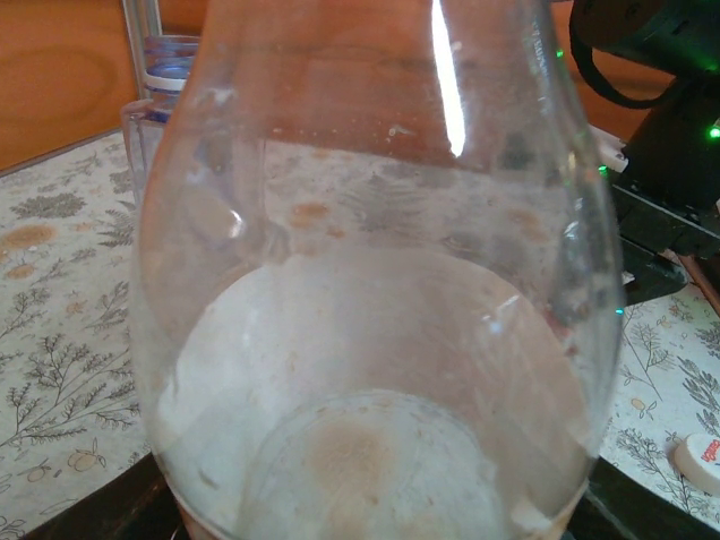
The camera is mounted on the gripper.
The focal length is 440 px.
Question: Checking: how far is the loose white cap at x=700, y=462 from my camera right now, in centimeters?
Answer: 23.0 cm.

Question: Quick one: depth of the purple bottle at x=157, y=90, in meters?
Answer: 0.177 m.

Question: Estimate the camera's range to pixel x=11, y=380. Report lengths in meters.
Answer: 0.252 m.

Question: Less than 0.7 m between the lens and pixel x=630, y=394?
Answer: Yes.

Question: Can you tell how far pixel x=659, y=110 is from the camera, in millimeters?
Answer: 228 mm.

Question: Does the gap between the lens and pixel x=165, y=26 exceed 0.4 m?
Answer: Yes.

